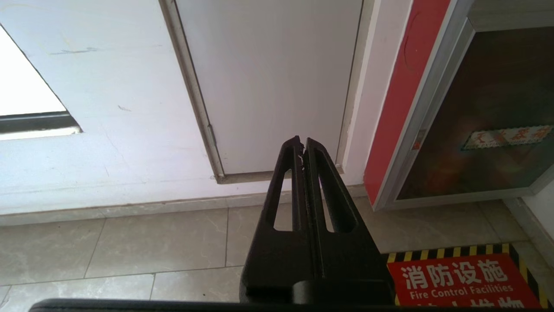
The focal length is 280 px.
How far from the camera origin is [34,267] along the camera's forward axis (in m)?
1.258

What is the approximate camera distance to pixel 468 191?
1138 mm

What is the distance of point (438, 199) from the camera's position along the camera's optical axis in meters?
1.162

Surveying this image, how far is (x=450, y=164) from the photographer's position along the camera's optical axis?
38.89 inches

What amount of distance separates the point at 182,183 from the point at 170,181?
52 mm

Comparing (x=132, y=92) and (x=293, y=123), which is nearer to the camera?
(x=132, y=92)

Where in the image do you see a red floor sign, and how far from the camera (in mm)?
(458, 281), 1112 mm

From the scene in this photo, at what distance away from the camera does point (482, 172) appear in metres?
1.046

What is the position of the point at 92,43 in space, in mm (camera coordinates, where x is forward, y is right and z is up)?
(775, -516, 315)

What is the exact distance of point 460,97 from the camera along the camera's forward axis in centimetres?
76.6

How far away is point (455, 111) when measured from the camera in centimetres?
80.0

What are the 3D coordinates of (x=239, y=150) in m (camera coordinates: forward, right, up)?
(1.163, -0.159, 0.030)

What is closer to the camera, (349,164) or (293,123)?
(293,123)

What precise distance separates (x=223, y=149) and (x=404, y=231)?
879 mm

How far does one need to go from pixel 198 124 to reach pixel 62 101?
430 millimetres

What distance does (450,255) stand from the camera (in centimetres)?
118.2

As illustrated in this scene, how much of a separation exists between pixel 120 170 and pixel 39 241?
63.2 centimetres

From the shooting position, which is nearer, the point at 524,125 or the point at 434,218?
the point at 524,125
